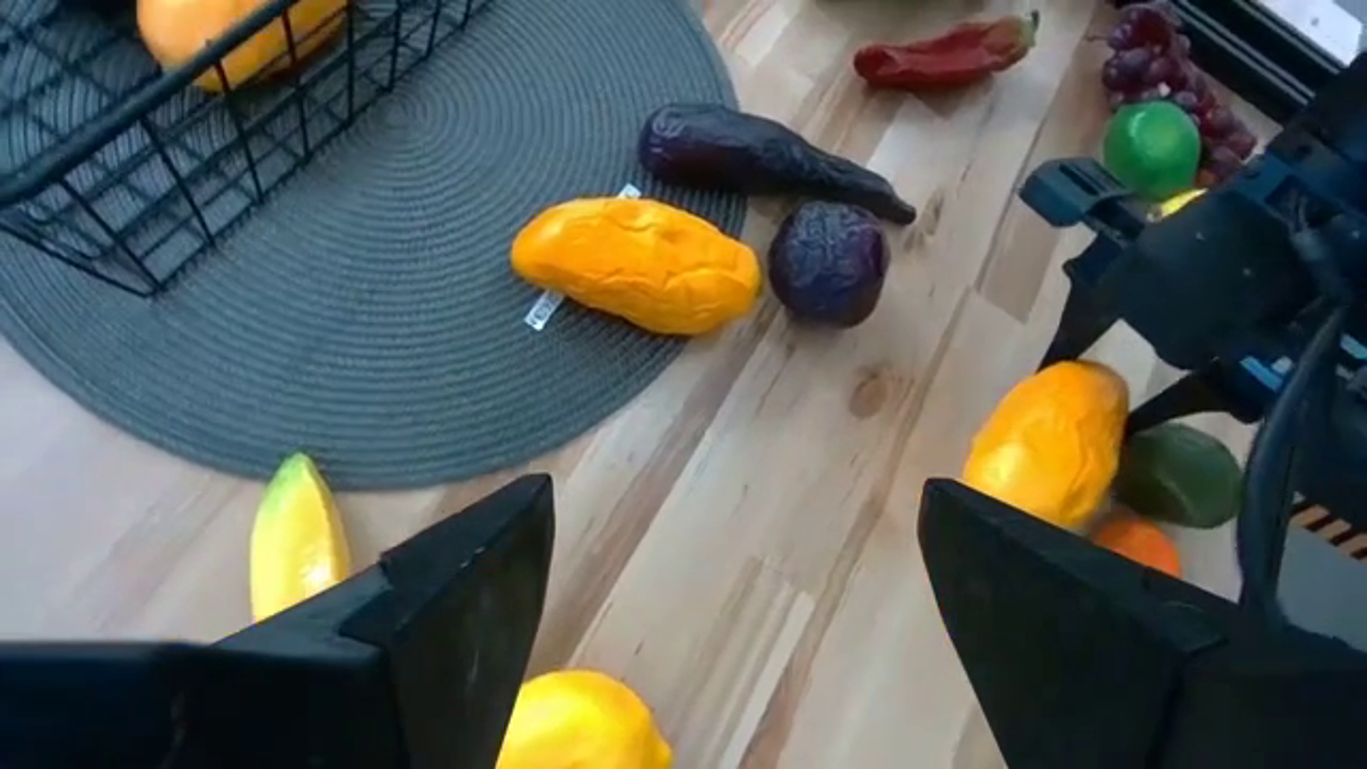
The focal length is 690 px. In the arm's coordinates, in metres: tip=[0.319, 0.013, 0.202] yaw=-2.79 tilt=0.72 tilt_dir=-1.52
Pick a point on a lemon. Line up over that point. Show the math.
Lemon: at (582, 725)
Spot straight below the gripper: (592, 587)
Gap right in the picture ≈ -0.007 m
Gap up in the picture ≈ -0.051 m
Picture right, in the arm's axes = (cos(yaw), sin(yaw)) = (cos(-2.79), sin(-2.79)) = (-0.939, -0.344)
Picture up, in the arm's axes = (-sin(yaw), cos(yaw)) = (0.344, -0.939)
Move = gap right · picture right + gap up · picture up = -0.007 · (-0.939, -0.344) + (-0.051) · (0.344, -0.939) = (-0.011, 0.050) m
Goal = tip + move = (0.319, 0.013) + (-0.011, 0.050) = (0.308, 0.063) m
Distance to move = √((-0.011)² + 0.050²) = 0.051 m
Lined up before moving (within 0.02 m)? 0.051 ≥ 0.02, so no
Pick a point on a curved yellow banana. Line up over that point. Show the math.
Curved yellow banana: at (302, 554)
Spot straight below the gripper: (592, 587)
Gap right in the picture ≈ -0.113 m
Gap up in the picture ≈ 0.009 m
Picture right, in the arm's axes = (cos(yaw), sin(yaw)) = (cos(-2.79), sin(-2.79)) = (-0.939, -0.344)
Picture up, in the arm's axes = (-sin(yaw), cos(yaw)) = (0.344, -0.939)
Move = gap right · picture right + gap up · picture up = -0.113 · (-0.939, -0.344) + 0.009 · (0.344, -0.939) = (0.109, 0.030) m
Goal = tip + move = (0.319, 0.013) + (0.109, 0.030) = (0.428, 0.043) m
Distance to move = √(0.109² + 0.030²) = 0.113 m
Lined up before moving (within 0.02 m)? 0.113 ≥ 0.02, so no
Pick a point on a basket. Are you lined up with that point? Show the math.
Basket: at (144, 159)
Spot straight below the gripper: (592, 587)
Gap right in the picture ≈ -0.210 m
Gap up in the picture ≈ 0.182 m
Picture right, in the arm's axes = (cos(yaw), sin(yaw)) = (cos(-2.79), sin(-2.79)) = (-0.939, -0.344)
Picture up, in the arm's axes = (-sin(yaw), cos(yaw)) = (0.344, -0.939)
Move = gap right · picture right + gap up · picture up = -0.210 · (-0.939, -0.344) + 0.182 · (0.344, -0.939) = (0.260, -0.099) m
Goal = tip + move = (0.319, 0.013) + (0.260, -0.099) = (0.579, -0.086) m
Distance to move = √(0.260² + (-0.099)²) = 0.278 m
Lined up (within 0.02 m)? 0.278 ≥ 0.02, so no
